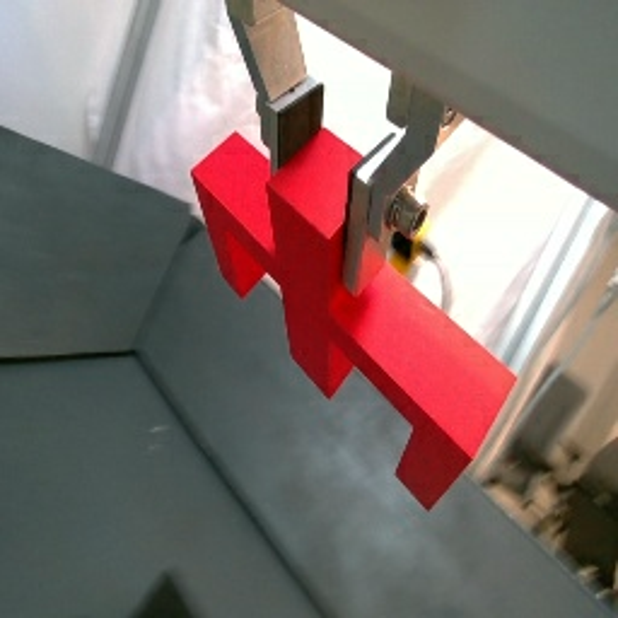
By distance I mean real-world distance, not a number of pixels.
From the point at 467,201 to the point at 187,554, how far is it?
47.7 cm

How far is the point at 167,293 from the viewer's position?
0.611m

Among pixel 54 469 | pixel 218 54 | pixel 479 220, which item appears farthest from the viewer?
pixel 218 54

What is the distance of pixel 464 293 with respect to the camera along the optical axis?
0.517 meters

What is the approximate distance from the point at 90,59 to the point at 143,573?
0.793 m

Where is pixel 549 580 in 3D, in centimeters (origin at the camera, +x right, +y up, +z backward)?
(26.1, -21.3, -39.5)

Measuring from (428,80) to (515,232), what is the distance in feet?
1.644

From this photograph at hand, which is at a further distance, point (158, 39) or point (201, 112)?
point (158, 39)

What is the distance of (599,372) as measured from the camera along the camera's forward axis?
5.651 feet

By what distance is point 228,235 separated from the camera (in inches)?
7.81

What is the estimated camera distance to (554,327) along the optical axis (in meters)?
0.458

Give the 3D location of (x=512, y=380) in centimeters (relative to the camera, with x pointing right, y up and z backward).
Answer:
(7.6, -1.8, -13.4)

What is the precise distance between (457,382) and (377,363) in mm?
28

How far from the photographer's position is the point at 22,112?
0.751 metres

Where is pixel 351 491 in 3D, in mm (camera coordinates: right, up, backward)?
(59, -161, -449)

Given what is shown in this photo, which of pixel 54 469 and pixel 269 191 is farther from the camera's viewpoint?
pixel 54 469

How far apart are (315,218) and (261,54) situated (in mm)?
42

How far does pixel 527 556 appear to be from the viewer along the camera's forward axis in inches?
16.01

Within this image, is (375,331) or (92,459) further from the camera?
(92,459)

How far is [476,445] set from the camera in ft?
0.414

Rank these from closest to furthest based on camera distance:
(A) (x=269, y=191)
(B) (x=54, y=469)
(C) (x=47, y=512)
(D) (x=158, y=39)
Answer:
(A) (x=269, y=191) < (C) (x=47, y=512) < (B) (x=54, y=469) < (D) (x=158, y=39)

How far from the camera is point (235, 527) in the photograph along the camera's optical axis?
421mm

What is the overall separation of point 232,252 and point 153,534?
26.1 cm
